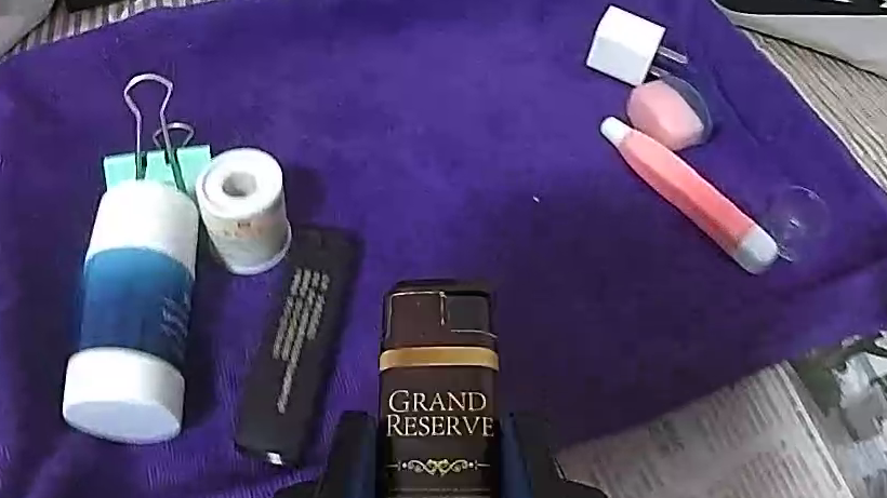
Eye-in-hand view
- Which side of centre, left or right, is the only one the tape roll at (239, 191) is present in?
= left
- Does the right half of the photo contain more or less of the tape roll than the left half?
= less
